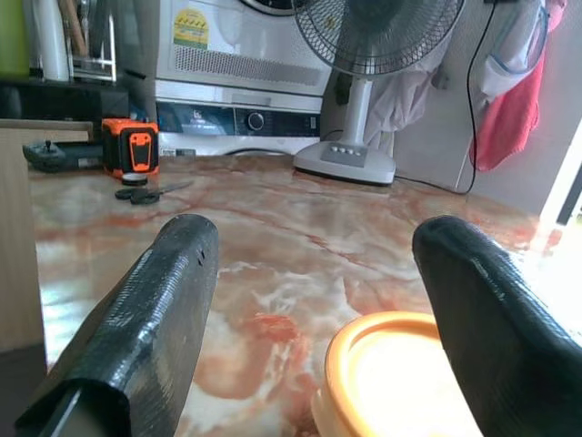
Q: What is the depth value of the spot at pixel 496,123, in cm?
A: Approximately 89.3 centimeters.
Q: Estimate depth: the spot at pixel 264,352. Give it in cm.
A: I'd estimate 29.4 centimeters.
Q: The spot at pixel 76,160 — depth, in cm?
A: About 63.5 centimeters.
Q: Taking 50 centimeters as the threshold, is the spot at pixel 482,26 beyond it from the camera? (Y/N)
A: Y
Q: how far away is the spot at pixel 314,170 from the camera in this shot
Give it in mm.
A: Close to 832 millimeters.
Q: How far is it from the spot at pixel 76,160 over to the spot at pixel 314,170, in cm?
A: The distance is about 47.0 centimeters.
